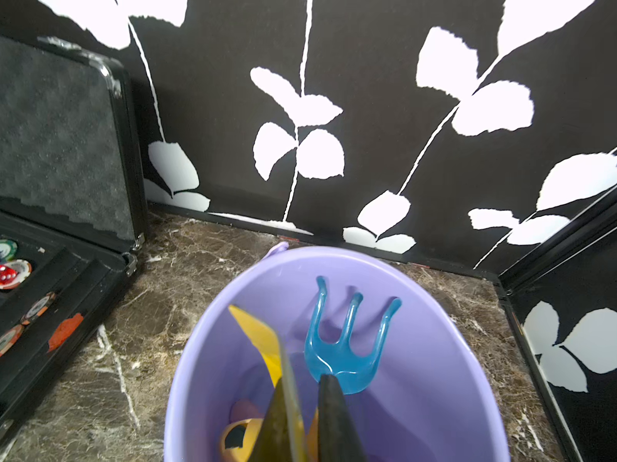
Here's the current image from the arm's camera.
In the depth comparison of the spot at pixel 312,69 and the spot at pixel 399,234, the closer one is the spot at pixel 312,69.
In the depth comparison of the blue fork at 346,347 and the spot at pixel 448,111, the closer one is the blue fork at 346,347.
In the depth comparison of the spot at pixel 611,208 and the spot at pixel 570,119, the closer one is the spot at pixel 570,119.
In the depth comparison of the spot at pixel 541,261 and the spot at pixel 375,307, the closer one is the spot at pixel 375,307.
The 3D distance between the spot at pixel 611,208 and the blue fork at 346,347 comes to 454 mm.
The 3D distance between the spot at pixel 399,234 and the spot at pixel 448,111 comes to 214 mm.
